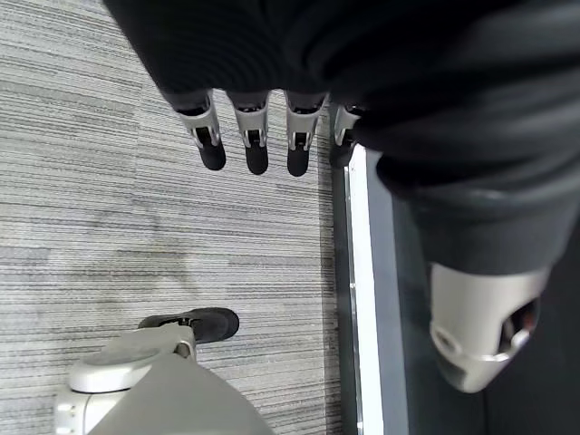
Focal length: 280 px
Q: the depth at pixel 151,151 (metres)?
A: 0.605 m.
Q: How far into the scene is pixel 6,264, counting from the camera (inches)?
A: 18.8 in.
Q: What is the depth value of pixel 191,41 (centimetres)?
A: 6.4 cm.
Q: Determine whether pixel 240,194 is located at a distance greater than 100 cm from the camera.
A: No.
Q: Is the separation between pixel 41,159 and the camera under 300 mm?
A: No.
